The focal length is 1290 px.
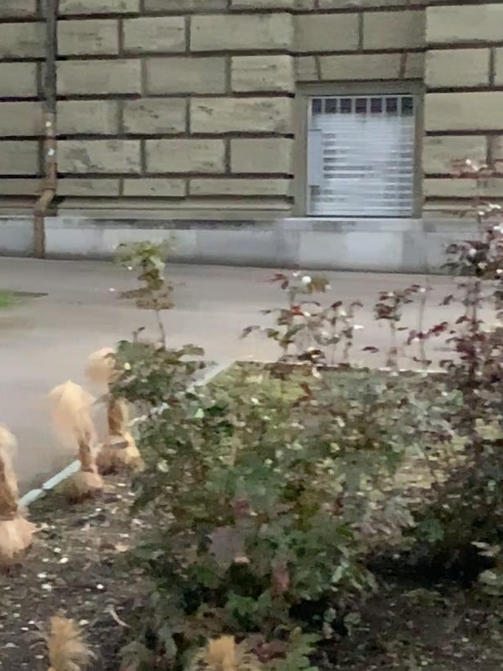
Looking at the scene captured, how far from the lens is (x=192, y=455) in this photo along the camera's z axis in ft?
11.4

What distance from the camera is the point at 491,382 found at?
391 cm

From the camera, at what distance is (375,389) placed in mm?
3447

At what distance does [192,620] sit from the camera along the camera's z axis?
3.56 metres

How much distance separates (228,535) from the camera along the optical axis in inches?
134

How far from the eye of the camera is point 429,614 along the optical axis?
3752mm

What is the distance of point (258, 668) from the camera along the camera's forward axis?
332cm
